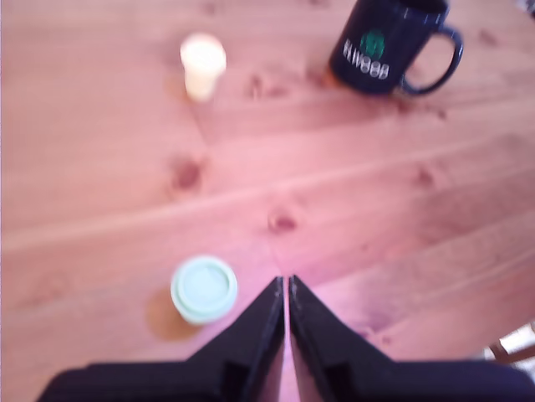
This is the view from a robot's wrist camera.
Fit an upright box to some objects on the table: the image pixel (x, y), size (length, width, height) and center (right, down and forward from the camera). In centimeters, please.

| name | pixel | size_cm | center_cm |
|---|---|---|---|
| cream plastic cup | [203, 58] | [9.4, 3.5, 4.2] | [-6.2, -13.8, 34.5] |

